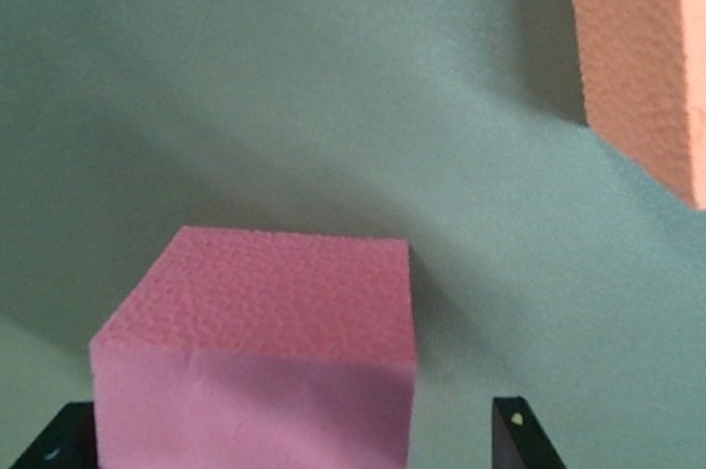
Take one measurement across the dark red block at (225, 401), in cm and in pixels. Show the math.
Actual span ≈ 5.7 cm
Edges: (95, 401), (412, 401)
Span in the image = 412 - 95 = 317 px
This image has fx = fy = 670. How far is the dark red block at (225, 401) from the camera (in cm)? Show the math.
Distance from the camera = focal length * actual span / span in the image = 670 * 5.7 / 317 = 12.0 cm
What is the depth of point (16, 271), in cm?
18.1
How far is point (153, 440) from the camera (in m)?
0.121
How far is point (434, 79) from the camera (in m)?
0.160
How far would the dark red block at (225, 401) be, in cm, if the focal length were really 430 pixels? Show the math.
Distance from the camera = focal length * actual span / span in the image = 430 * 5.7 / 317 = 7.7 cm
